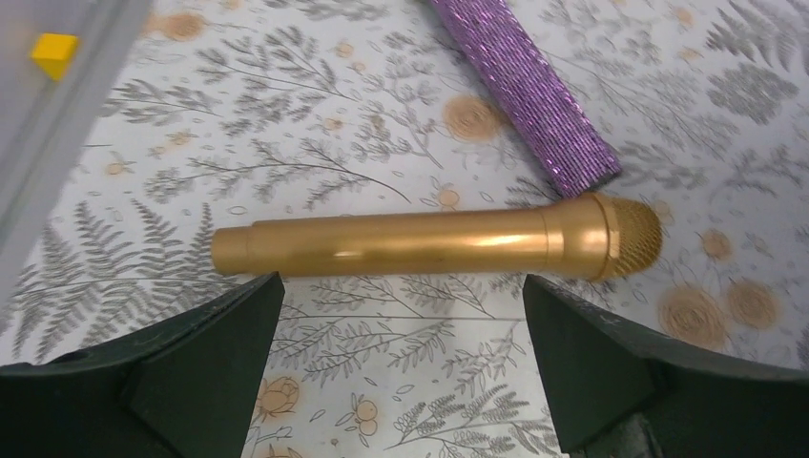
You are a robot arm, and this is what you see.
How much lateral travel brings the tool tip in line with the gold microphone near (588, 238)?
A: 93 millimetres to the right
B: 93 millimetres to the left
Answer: A
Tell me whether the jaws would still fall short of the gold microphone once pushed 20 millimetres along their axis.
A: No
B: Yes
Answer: B
